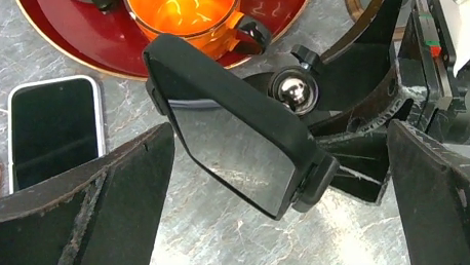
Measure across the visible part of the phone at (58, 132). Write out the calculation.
Physical size ≈ 7.7 cm
Edges: (8, 137), (102, 128)
Size in the image = √((102 − 8)² + (137 − 128)²) = 94 px
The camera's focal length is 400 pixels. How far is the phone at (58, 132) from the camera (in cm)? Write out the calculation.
Depth = focal length × physical size ÷ size in the image = 400 × 7.7 ÷ 94 = 32.8 cm
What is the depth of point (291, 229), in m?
0.349
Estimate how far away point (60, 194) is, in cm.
8.4
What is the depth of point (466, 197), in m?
0.085
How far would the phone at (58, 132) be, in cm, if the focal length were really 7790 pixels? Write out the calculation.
Depth = focal length × physical size ÷ size in the image = 7790 × 7.7 ÷ 94 = 638.1 cm
